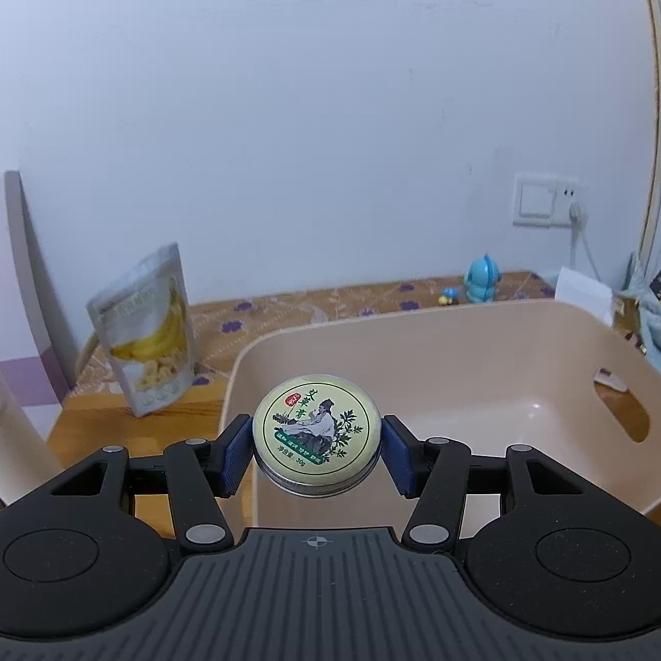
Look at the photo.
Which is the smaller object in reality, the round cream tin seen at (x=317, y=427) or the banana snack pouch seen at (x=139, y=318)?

round cream tin

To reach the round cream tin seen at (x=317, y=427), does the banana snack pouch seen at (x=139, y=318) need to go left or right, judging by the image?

right

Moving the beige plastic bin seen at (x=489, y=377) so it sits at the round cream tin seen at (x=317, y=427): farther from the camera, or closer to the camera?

closer

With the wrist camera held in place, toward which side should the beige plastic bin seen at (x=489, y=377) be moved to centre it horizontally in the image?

left

